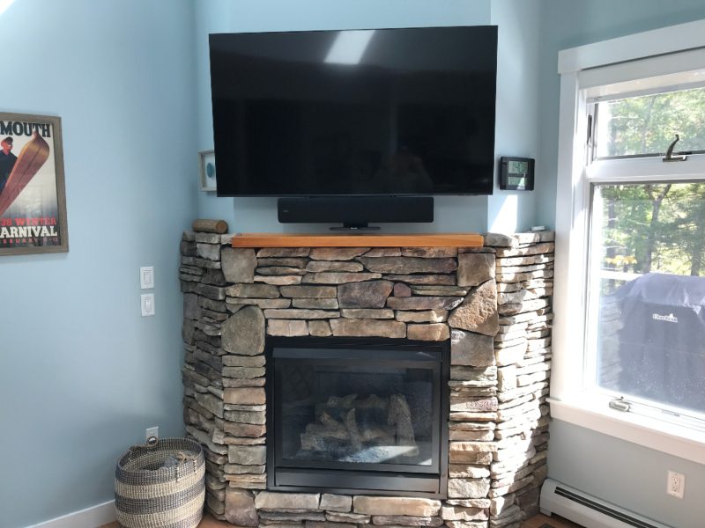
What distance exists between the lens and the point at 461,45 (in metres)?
2.07

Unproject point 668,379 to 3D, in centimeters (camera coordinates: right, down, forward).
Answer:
(126, 46, 217)

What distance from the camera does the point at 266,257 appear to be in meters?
2.20

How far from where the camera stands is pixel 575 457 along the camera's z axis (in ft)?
7.82

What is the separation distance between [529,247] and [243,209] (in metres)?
1.20

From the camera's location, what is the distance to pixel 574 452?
94.0 inches

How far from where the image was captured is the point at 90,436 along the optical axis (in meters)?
2.33

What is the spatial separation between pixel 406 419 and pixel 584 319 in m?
0.90

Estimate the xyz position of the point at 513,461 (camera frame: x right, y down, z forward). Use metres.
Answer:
(0.68, 0.83, 2.28)

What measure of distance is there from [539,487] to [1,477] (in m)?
2.26

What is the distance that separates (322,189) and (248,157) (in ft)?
1.08

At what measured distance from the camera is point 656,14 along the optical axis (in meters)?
2.02

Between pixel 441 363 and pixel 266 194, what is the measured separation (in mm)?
985

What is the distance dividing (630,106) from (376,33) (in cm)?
107

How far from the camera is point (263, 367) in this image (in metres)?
2.26

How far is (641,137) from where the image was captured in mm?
2168

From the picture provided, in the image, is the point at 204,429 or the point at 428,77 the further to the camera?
the point at 204,429

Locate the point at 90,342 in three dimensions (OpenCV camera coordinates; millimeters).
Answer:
(-1114, 335, 2303)

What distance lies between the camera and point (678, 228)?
210 centimetres
